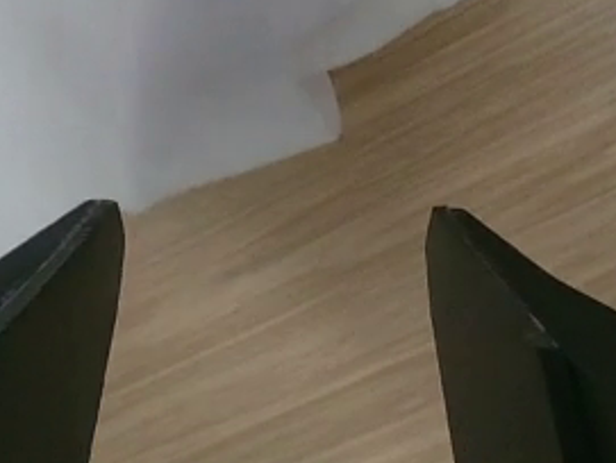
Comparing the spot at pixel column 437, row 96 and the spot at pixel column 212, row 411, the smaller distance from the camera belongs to the spot at pixel column 437, row 96.
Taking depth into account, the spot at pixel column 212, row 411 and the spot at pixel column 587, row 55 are 11.7cm apart.
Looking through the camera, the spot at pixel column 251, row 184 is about 19.0cm away.
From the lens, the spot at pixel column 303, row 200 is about 19.0cm away.
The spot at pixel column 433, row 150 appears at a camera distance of 18.1cm.
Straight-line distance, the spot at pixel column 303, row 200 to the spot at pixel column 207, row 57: 3.6cm.
